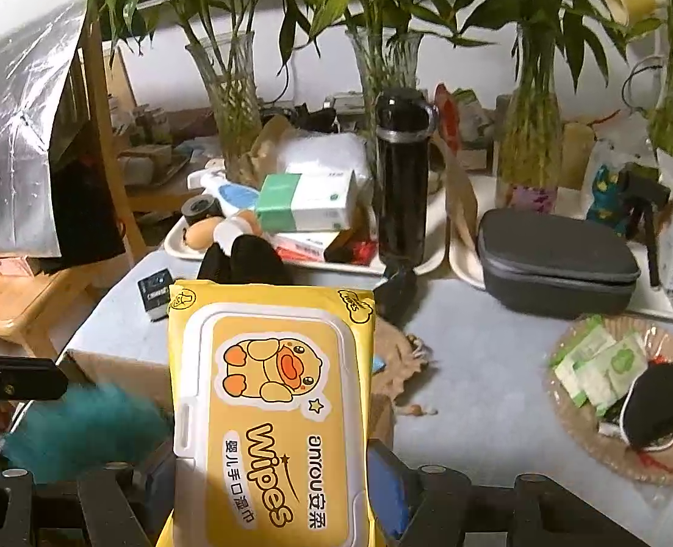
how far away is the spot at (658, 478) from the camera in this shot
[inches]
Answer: Roughly 13.3 inches
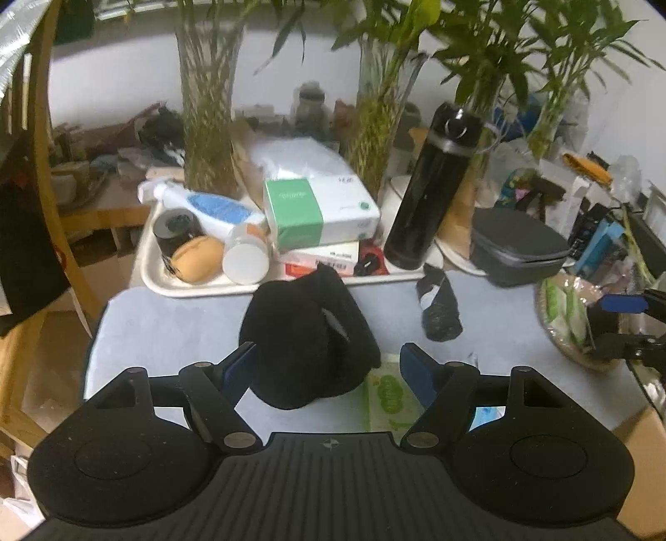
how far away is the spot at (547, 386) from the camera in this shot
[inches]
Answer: Roughly 3.0 inches
